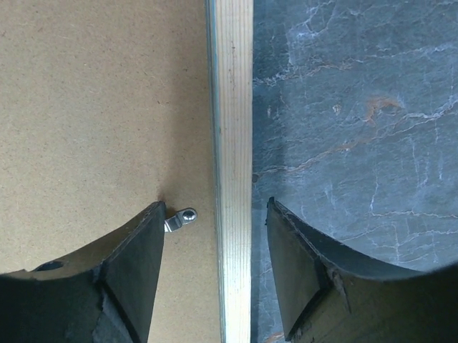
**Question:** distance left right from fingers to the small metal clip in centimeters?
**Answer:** left by 1.5

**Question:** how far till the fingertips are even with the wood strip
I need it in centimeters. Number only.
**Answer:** 2.5

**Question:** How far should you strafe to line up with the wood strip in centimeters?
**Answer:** right by 0.5

